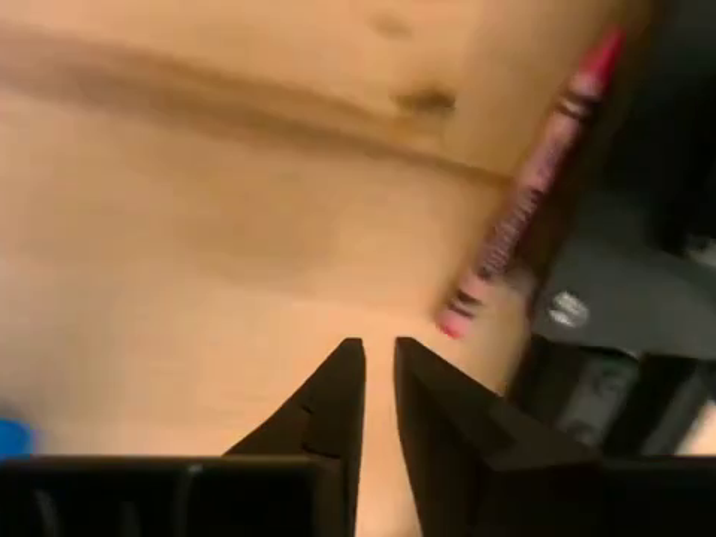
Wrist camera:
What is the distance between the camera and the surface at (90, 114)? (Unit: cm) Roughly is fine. I'd say 10 cm.
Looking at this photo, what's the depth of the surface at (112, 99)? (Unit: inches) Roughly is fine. Its depth is about 4 in.
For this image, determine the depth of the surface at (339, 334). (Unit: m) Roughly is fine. About 0.14 m from the camera.
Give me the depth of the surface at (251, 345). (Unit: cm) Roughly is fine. Roughly 13 cm from the viewpoint.
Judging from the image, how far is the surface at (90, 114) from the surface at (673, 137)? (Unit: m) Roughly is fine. I get 0.13 m.
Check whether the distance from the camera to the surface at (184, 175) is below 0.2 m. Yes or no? Yes
